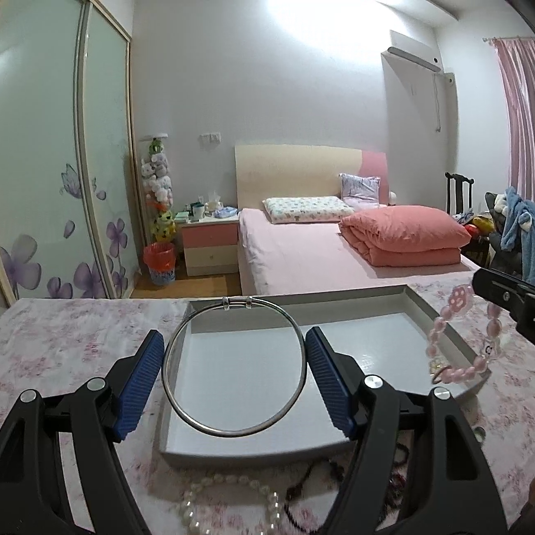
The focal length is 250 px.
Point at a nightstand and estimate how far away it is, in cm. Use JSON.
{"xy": [211, 238], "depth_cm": 195.8}
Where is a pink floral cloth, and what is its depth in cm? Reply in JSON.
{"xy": [49, 346], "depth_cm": 27.8}
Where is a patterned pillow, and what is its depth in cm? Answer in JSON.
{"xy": [282, 208], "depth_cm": 179.0}
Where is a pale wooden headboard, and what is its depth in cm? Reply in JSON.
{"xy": [266, 170], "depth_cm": 201.7}
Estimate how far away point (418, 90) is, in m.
1.70
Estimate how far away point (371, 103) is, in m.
1.82
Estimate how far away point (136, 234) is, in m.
2.08
